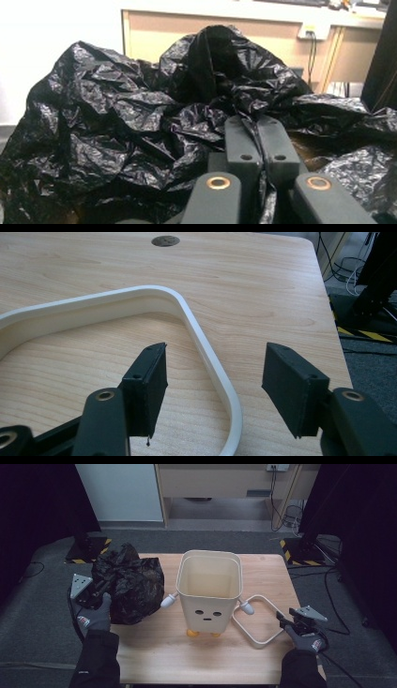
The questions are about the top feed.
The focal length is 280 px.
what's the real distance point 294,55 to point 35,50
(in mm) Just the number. 1298
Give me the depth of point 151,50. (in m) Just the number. 1.458
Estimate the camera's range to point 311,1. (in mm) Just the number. 1719
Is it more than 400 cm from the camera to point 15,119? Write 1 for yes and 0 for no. 0
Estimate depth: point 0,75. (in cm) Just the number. 138.6
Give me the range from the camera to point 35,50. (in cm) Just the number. 135.8
